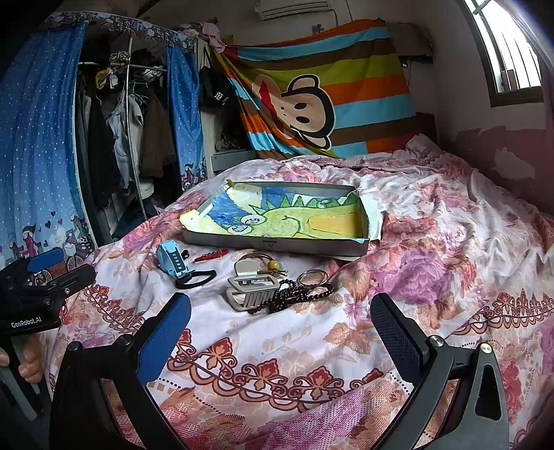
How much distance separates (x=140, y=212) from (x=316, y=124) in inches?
56.24

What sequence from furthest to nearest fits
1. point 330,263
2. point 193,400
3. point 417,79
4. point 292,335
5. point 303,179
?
point 417,79 → point 303,179 → point 330,263 → point 292,335 → point 193,400

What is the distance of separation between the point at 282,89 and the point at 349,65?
0.61 meters

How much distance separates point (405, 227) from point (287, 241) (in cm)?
22.9

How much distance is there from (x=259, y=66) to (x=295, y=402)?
193.7cm

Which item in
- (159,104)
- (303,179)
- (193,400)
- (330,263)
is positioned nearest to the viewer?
(193,400)

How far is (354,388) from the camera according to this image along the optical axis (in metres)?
0.13

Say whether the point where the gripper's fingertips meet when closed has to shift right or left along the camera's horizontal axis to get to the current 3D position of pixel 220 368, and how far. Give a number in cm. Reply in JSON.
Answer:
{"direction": "left", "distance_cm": 4.9}

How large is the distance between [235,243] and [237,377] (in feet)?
0.80

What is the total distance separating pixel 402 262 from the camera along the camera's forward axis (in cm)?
27.6

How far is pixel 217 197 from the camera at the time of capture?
524 millimetres

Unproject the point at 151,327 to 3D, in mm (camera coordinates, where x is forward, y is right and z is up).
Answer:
(71, -53, -39)

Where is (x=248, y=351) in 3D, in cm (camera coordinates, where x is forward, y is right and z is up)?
(16.3, -2.5, -10.2)

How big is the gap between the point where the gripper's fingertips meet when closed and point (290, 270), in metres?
0.21

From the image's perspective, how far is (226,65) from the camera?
1281 mm

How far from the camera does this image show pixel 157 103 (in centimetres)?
91.0

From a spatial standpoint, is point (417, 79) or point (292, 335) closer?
point (292, 335)

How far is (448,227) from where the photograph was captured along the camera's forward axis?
31.4 centimetres

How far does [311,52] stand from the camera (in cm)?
126.2

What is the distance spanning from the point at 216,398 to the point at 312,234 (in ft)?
1.03

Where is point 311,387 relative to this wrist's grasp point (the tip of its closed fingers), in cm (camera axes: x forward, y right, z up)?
(1.5, 2.7, -9.3)

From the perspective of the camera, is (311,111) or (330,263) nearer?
(330,263)

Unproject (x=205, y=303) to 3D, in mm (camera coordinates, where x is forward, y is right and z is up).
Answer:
(223, -82, -79)

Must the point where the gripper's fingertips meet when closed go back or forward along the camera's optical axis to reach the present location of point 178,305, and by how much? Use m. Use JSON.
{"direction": "back", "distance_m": 0.037}

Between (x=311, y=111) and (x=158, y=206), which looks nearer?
(x=158, y=206)

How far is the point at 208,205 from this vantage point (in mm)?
486

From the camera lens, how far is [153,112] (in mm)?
903
